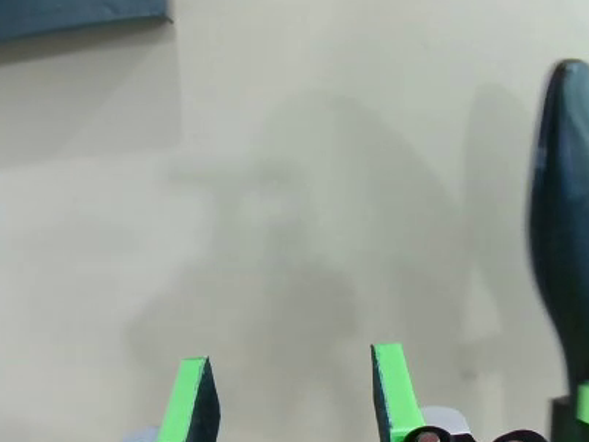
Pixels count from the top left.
Q1. Looking at this photo, what's the depth of pixel [496, 351], in m?
A1. 0.366 m

Q2. How far does the camera sit from pixel [94, 201], in m?
A2. 0.319 m

Q3. How far off is pixel [411, 280] from whoever took this picture, in m?
A3. 0.354 m

Q4. camera to pixel [576, 179] distance pls
Use m.
A4. 0.244 m

Q5. Is pixel [504, 28] at a shallower depth than pixel [95, 161]?
A5. no

Q6. What's the 3D distance pixel [576, 179] to pixel [126, 246], in m?
A6. 0.264 m

Q7. How far does pixel [411, 280] sit from pixel [95, 161], in m?
A7. 0.222 m

Q8. How far from the camera would you say pixel [126, 246] is, in m?
A8. 0.322 m

